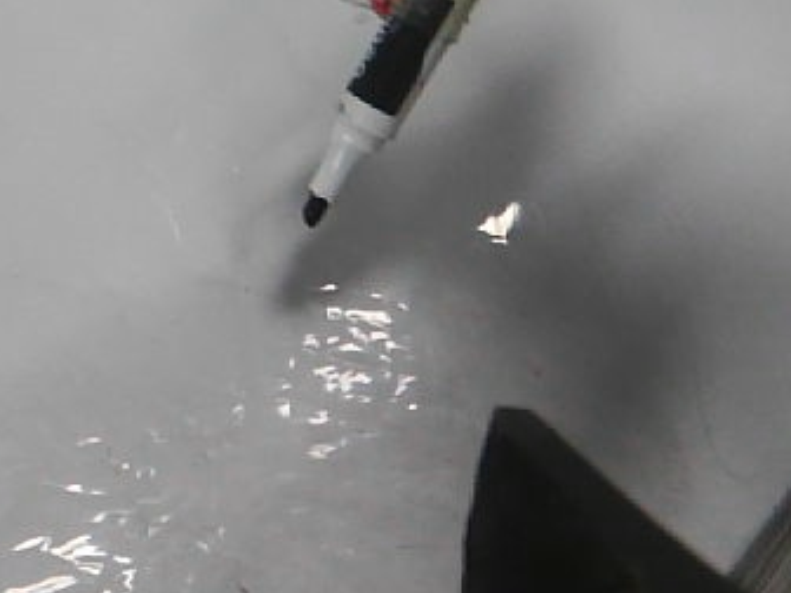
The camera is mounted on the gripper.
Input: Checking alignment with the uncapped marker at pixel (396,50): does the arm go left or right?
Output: Right, as far as I can tell.
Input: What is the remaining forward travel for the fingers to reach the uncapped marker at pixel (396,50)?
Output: Looks like 5.4 inches.
